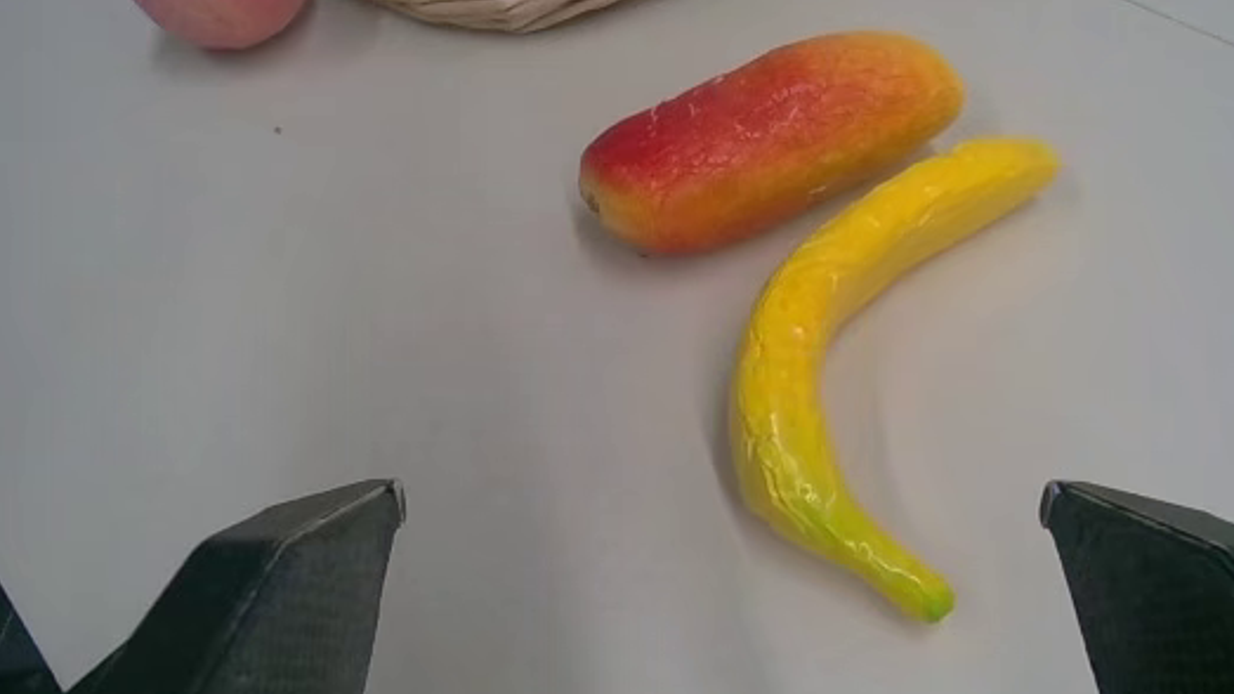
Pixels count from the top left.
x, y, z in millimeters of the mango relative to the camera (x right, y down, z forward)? (31, -80, 256)
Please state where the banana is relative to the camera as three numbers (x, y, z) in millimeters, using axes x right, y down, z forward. (30, -14, 222)
